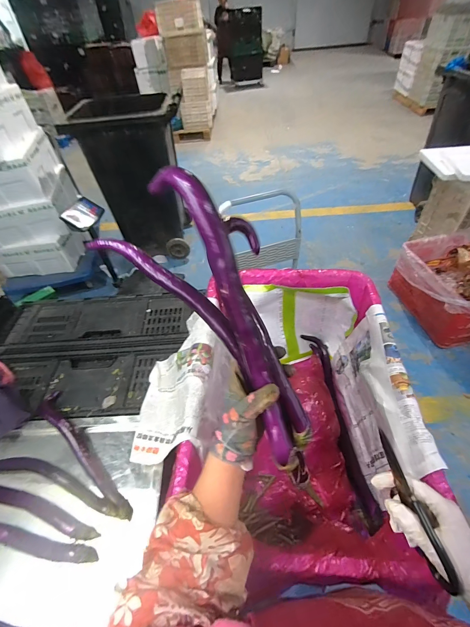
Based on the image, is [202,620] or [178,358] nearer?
[202,620]

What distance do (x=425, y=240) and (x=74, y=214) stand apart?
2040mm

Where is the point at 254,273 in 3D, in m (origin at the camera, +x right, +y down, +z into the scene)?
(0.053, -0.106, 0.773)

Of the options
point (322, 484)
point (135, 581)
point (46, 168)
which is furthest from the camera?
point (46, 168)

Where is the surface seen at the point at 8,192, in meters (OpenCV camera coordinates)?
(-1.225, -0.657, 1.565)

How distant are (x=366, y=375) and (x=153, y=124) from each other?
1787 mm

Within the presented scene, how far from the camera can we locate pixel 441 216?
1937 millimetres

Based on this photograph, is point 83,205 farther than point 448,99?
No

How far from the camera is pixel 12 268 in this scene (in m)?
1.815

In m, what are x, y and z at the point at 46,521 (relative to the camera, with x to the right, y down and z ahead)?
(-0.331, 0.365, 0.507)

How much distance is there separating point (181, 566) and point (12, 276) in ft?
6.973

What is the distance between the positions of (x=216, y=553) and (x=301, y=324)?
66.5cm

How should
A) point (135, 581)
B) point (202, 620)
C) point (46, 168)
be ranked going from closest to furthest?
point (202, 620) → point (135, 581) → point (46, 168)

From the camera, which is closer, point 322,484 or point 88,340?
point 322,484

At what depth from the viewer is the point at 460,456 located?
1284mm

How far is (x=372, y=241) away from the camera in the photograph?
2235mm

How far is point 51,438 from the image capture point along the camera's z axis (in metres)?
0.652

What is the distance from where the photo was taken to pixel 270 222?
2.449m

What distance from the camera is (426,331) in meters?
1.685

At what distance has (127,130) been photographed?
168.7 centimetres

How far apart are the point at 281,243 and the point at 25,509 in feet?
4.513

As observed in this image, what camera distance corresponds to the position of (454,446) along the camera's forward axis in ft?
4.302

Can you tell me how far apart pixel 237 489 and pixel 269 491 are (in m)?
0.413
